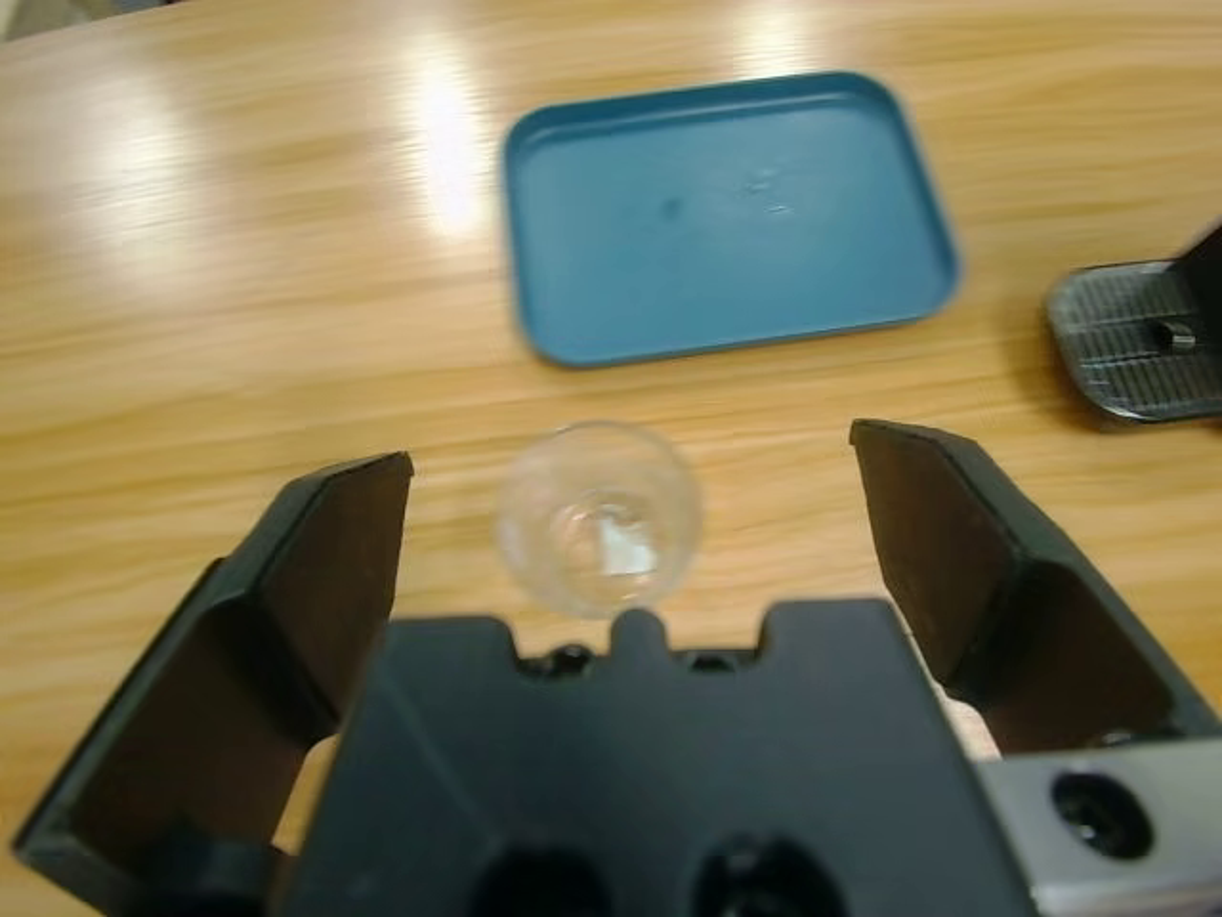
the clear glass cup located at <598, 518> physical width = 97mm
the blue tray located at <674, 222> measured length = 237mm
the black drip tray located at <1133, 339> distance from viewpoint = 271mm
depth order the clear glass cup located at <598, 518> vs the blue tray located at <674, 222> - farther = the blue tray
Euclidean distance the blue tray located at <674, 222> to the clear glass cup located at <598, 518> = 178mm
